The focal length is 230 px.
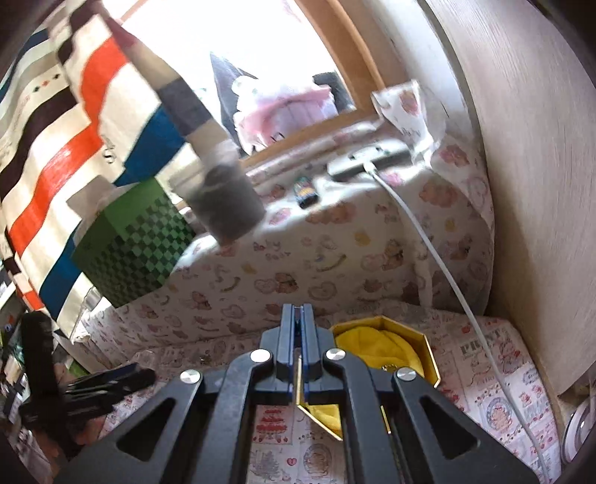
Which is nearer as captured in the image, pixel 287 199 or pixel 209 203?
pixel 209 203

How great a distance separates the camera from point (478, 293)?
9.40 inches

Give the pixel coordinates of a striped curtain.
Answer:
(75, 130)

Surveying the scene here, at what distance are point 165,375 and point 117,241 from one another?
0.25m

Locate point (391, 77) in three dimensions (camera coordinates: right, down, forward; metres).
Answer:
(0.126, -0.229, 0.217)

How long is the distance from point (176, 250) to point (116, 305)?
0.558 feet

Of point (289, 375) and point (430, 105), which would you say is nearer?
point (289, 375)

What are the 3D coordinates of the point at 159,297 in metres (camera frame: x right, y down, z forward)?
(-0.216, 0.073, 0.307)

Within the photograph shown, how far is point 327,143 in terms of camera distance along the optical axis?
0.28 m

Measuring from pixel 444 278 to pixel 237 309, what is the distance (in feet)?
0.92

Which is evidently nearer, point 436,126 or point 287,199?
point 436,126

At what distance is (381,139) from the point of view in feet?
0.84

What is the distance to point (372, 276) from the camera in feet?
0.83

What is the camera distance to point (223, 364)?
0.972 feet

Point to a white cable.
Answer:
(454, 283)

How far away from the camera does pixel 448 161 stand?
0.17m

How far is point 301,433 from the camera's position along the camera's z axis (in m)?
0.17

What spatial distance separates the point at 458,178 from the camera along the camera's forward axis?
16.4 centimetres

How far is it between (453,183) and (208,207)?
252 millimetres
